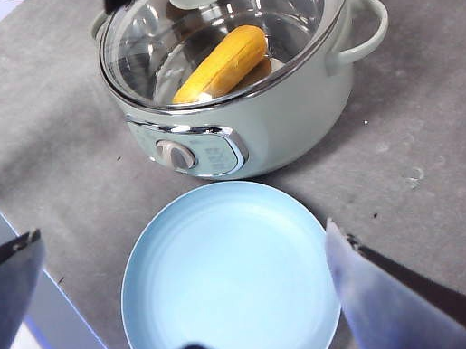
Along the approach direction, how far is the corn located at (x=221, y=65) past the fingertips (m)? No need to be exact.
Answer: Looks like 0.31 m.
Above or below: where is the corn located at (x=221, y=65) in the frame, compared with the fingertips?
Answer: The corn located at (x=221, y=65) appears above the fingertips in the frame.
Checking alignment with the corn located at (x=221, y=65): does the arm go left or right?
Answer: Right, judging by the image.
